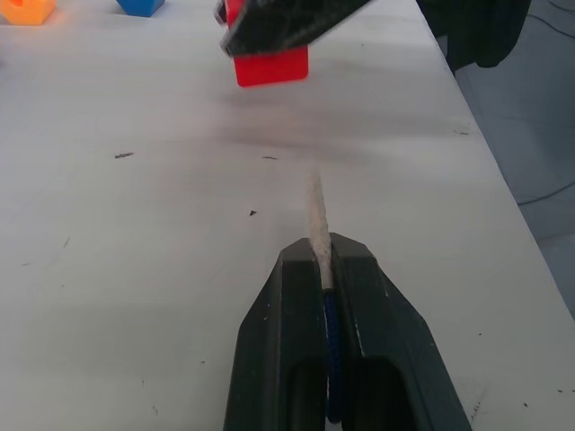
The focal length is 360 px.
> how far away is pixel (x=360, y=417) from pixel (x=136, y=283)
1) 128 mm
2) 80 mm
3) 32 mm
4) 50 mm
2)
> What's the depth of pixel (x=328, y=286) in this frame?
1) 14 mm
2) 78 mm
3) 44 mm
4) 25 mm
2)
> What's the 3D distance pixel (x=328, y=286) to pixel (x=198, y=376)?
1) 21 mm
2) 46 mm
2)
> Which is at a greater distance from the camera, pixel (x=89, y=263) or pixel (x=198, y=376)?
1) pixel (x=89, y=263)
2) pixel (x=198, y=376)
1)
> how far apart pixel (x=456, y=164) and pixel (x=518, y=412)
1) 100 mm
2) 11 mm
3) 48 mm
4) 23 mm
1)
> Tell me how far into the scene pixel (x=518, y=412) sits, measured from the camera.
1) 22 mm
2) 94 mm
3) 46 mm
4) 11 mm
2)
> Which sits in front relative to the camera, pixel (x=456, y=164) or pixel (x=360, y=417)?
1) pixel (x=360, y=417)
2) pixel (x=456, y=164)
1)
